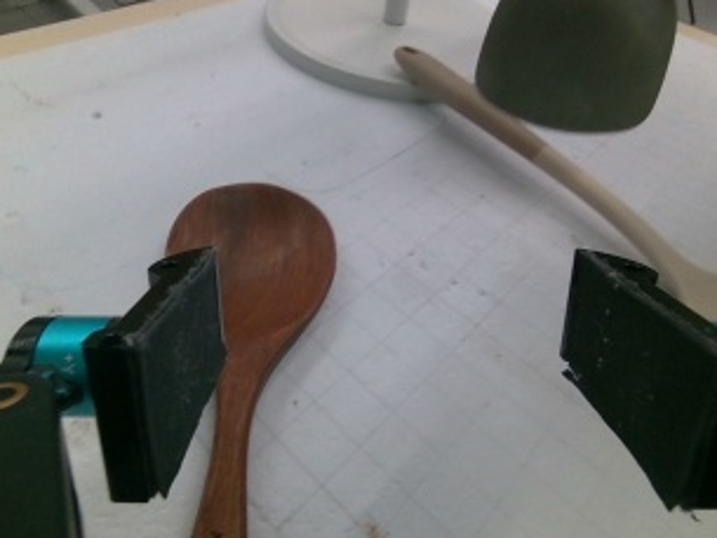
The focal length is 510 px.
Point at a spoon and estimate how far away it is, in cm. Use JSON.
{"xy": [269, 233], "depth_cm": 24.2}
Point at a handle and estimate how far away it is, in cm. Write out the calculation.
Location: (429, 74)
Opposite edges: (402, 48), (690, 279)
Apparent size = sqrt((690 - 402)^2 + (279 - 48)^2) = 369 px
Actual size: about 22.5 cm
Depth = focal length * actual size / apparent size = 510 * 22.5 / 369 = 31.1 cm
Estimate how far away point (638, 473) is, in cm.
19.0
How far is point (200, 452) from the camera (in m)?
0.176
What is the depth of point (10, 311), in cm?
20.4
